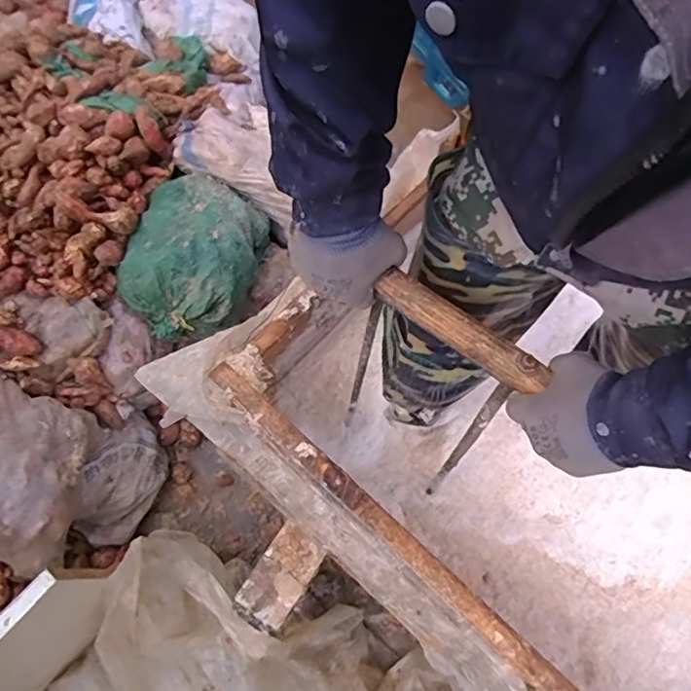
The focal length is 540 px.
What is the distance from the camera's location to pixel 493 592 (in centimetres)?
94.4

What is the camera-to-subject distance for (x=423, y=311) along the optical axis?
1.700 feet

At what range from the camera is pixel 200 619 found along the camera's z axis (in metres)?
1.656

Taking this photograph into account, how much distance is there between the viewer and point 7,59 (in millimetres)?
1993

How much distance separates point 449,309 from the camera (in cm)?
51.5

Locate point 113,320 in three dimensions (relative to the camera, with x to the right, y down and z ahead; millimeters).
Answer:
(-824, -88, 1931)

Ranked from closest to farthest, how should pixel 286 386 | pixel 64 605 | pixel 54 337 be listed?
pixel 286 386
pixel 64 605
pixel 54 337

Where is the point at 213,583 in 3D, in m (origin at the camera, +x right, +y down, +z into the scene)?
(-0.360, 0.649, 1.484)

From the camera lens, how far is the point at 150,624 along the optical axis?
1.591 meters

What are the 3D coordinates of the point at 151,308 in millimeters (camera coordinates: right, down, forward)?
(-658, -127, 1844)

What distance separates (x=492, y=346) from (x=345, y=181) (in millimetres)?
203

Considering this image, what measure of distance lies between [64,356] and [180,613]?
3.072 ft

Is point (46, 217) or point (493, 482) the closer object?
point (493, 482)

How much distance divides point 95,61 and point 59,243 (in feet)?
2.221

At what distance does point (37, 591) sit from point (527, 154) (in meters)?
1.410

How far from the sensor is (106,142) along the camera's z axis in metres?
1.880

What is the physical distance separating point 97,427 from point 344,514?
137.9 centimetres

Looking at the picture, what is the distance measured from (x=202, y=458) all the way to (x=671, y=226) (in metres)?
2.212

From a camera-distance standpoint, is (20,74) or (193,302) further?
(20,74)

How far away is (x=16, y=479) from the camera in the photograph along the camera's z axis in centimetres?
159.9

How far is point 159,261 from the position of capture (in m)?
1.775

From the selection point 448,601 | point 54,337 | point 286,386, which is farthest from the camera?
point 54,337
